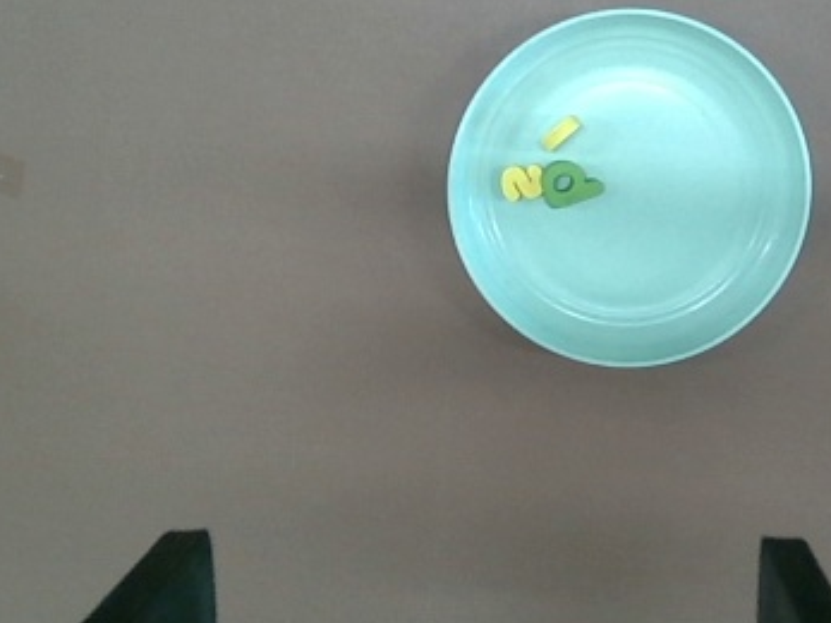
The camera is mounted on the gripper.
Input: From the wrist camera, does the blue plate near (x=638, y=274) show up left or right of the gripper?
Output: Right, that's it.
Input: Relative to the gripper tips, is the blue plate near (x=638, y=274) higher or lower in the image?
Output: The blue plate near (x=638, y=274) is higher in the image.
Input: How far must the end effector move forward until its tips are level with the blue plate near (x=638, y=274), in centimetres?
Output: Around 38 cm forward.
